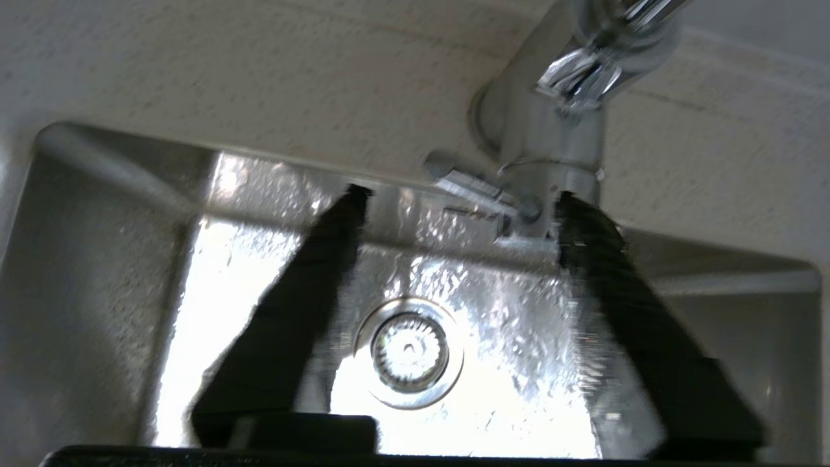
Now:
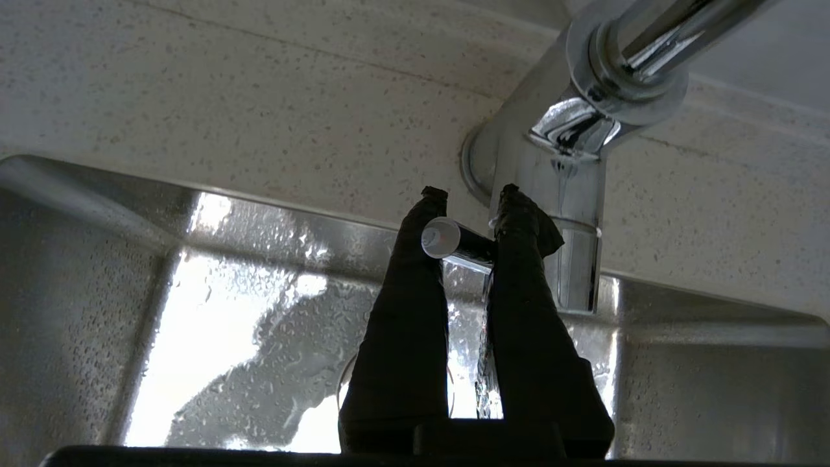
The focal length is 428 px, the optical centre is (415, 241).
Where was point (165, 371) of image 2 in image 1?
[192, 332]
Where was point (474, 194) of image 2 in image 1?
[484, 149]
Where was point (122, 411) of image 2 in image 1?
[156, 369]
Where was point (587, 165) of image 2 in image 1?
[589, 113]
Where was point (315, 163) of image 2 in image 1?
[334, 124]
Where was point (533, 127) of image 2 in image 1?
[538, 80]
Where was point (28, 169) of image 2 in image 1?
[70, 135]
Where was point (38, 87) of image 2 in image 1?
[75, 56]
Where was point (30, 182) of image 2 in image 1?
[71, 147]
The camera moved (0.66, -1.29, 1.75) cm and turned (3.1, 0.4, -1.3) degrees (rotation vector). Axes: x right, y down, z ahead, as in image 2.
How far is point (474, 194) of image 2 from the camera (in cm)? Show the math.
Same point in image 1: (484, 149)
Lens distortion: small
Without the rotation = (484, 149) rotated by (-3.1, -0.4, 1.3) degrees = (482, 175)
Disparity in y = 175 − 194 = -19 px
Pixels from centre = 175 − 241 = -66 px
Depth = (focal length × move down − pixels from centre × move ahead) ÷ disparity = (428 × (-1.29) − (-66) × 1.75) ÷ (-19) = (-552.12 − (-115.5)) ÷ (-19) = -436.62 ÷ (-19) = 23.0 cm
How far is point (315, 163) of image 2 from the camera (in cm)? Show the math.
Same point in image 1: (334, 124)
Lens distortion: small
Without the rotation = (334, 124) rotated by (-3.1, -0.4, 1.3) degrees = (334, 147)
Disparity in x = 334 − 315 = 19 px
Pixels from centre = 334 − 415 = -81 px
Depth = (focal length × move right − pixels from centre × move ahead) ÷ disparity = (428 × 0.66 − (-81) × 1.75) ÷ 19 = (282.48 − (-141.75)) ÷ 19 = 424.23 ÷ 19 = 22.3 cm
